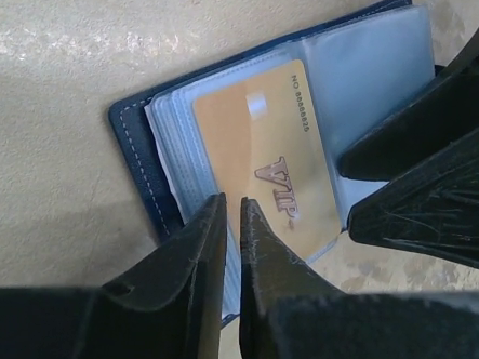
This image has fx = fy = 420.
[request] If this image were displayed mirrored, would the part of the card holder located at (130, 121) show up on the left or right half?
[reply] Right
[request] To centre the card holder located at (130, 121) in the photo, should the camera be panned right or left?
[reply] Left
